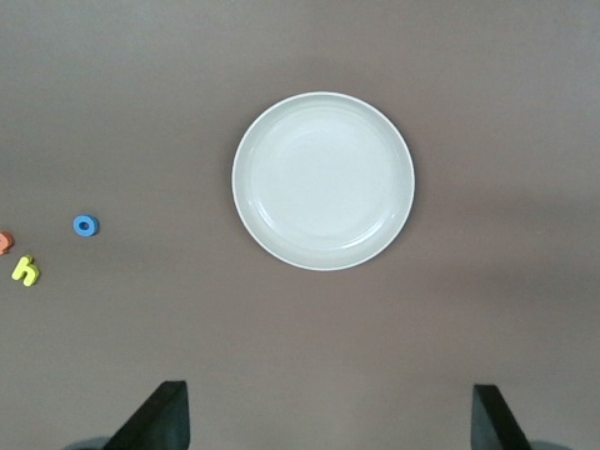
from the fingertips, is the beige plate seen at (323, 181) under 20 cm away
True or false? False.
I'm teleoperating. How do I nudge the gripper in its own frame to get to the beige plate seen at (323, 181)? Left 3.5 cm / up 5.7 cm / forward 39.5 cm.
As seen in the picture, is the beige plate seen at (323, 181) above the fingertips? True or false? True.
